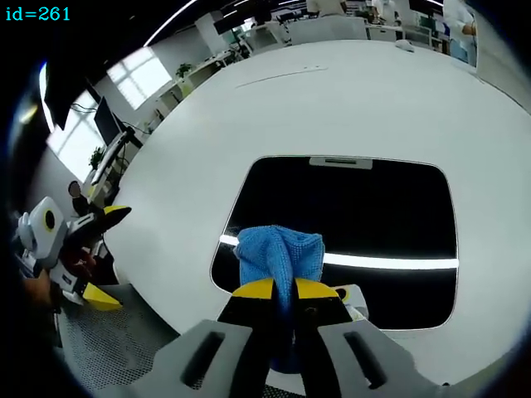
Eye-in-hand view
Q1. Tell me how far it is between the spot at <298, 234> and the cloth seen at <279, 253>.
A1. 2.2 centimeters

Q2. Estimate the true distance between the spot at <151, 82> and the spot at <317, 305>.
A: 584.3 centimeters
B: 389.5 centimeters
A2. A

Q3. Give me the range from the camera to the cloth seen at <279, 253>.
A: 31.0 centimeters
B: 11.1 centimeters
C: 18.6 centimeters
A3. B

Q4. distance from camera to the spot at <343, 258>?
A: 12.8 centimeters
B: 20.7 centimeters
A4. A

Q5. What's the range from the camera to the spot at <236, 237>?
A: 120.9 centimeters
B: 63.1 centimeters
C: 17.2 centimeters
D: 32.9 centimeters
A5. C

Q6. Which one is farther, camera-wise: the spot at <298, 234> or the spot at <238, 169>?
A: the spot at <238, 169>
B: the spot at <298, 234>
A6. A

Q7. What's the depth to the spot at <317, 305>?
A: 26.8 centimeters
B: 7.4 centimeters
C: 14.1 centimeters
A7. B

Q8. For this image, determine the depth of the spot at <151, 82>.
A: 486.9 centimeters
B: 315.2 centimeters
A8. B

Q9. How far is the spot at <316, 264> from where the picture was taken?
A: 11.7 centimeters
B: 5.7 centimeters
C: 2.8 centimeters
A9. A

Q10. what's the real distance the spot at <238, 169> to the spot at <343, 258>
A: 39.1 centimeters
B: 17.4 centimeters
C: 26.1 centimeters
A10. B

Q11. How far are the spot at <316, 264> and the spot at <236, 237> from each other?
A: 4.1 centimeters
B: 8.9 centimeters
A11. B

